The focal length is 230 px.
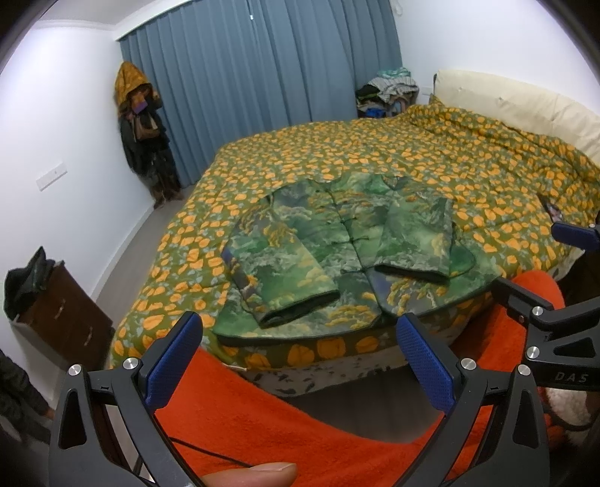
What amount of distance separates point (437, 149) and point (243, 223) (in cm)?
110.3

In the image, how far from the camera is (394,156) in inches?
39.73

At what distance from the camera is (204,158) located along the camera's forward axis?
8.269 ft

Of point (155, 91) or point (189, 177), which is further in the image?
point (189, 177)

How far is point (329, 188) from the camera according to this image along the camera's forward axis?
2.517ft

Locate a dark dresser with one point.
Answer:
(64, 315)

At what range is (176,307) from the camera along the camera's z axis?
465mm

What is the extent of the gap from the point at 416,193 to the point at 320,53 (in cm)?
240.8

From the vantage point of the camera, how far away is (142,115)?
164.5cm

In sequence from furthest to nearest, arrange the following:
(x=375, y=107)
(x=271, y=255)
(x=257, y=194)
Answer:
(x=375, y=107) > (x=257, y=194) > (x=271, y=255)

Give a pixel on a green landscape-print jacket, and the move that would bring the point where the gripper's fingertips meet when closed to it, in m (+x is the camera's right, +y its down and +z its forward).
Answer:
(338,244), offset (0.088, -0.046, 0.382)

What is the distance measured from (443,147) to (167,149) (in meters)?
2.620

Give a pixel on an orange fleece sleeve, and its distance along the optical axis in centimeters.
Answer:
[263, 420], 22.0 centimeters

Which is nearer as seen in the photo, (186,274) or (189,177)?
(186,274)

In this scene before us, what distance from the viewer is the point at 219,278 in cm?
53.8

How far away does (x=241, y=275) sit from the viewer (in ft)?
1.445

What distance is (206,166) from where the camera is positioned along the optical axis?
8.466 ft

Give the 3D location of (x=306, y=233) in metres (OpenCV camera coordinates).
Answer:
(0.020, -0.037, 0.569)

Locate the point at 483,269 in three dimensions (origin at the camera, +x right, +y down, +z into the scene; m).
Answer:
(0.367, 0.041, 0.352)

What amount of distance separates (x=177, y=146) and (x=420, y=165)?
266.7 centimetres
